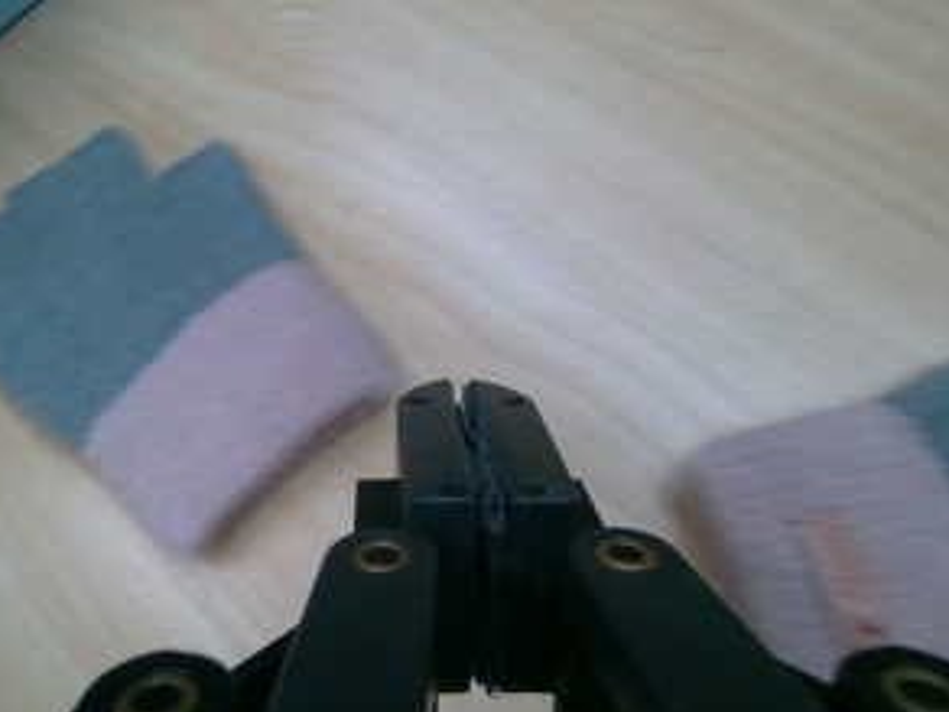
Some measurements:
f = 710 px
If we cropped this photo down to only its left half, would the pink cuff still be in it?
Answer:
yes
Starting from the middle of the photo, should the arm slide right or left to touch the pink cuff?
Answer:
left
